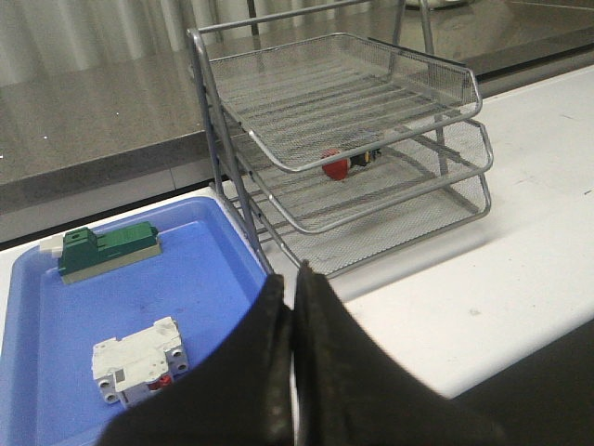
Need to know the nearer one: the spot at pixel (486, 203) or the spot at pixel (567, 421).
Options: the spot at pixel (486, 203) | the spot at pixel (567, 421)
the spot at pixel (567, 421)
How far is the spot at pixel (295, 419) located from the spot at pixel (444, 283)?
Options: 0.185 metres | 0.315 metres
0.315 metres
Which one is less deep in the scene, the spot at pixel (295, 419) or the spot at pixel (56, 240)?
Options: the spot at pixel (56, 240) | the spot at pixel (295, 419)
the spot at pixel (295, 419)
Range to the spot at pixel (444, 283)?
Options: 2.350 metres | 0.827 metres | 1.394 metres | 0.491 metres
0.491 metres
